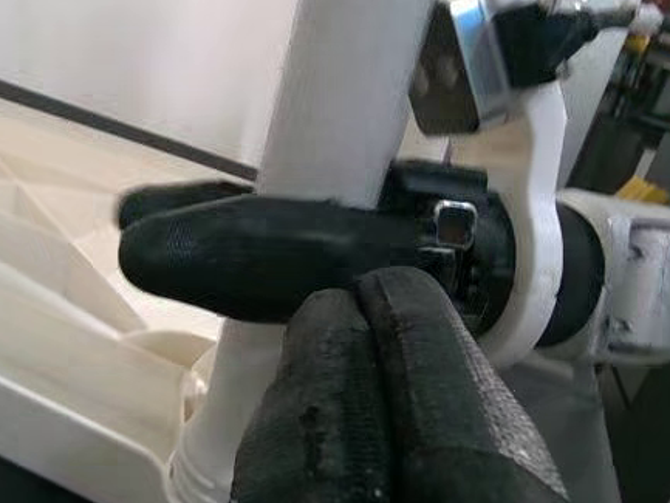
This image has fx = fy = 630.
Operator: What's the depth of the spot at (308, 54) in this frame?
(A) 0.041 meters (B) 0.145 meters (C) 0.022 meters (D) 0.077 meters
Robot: B
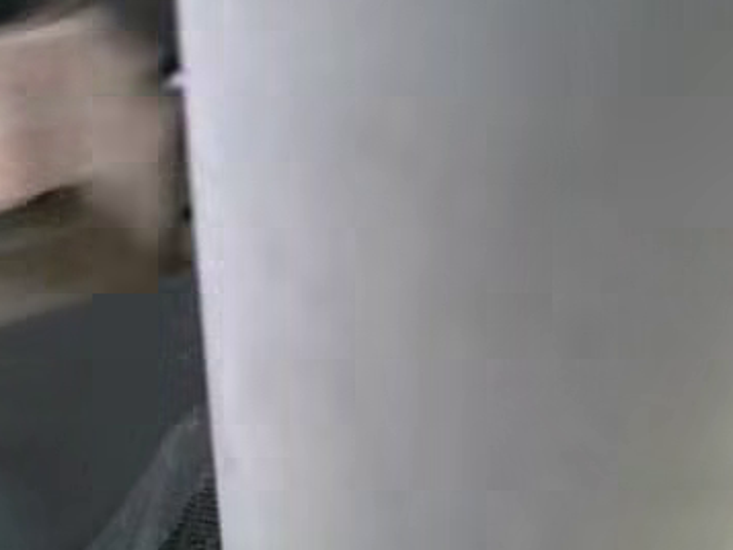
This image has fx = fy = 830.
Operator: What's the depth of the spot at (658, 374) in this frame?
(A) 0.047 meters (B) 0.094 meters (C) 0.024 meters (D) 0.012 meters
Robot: A
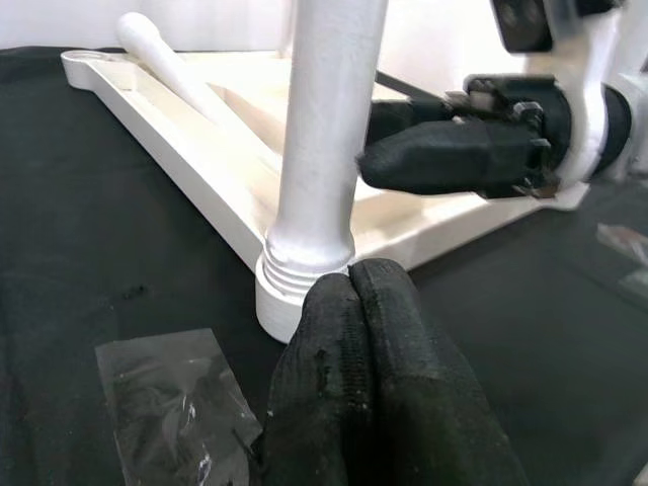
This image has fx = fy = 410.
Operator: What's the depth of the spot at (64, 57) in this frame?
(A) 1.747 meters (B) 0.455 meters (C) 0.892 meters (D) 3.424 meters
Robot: B
